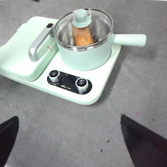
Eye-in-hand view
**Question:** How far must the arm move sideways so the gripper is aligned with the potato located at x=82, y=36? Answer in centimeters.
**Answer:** 3.4cm right.

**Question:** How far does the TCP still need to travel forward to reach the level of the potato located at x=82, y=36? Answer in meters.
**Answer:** 0.320m.

